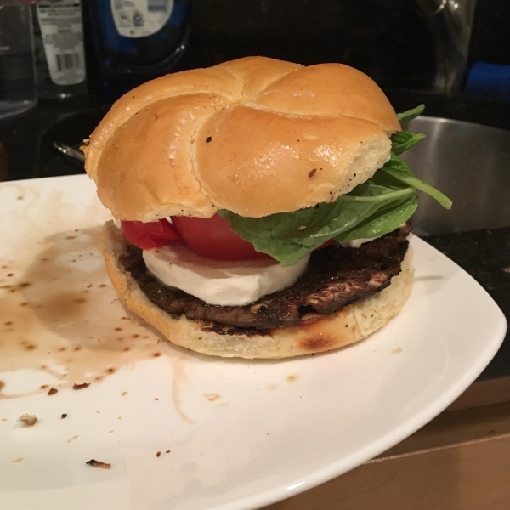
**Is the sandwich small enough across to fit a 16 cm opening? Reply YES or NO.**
YES

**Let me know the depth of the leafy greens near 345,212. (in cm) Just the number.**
27.7

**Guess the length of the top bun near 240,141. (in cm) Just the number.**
10.5

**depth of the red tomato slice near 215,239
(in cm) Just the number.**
28.8

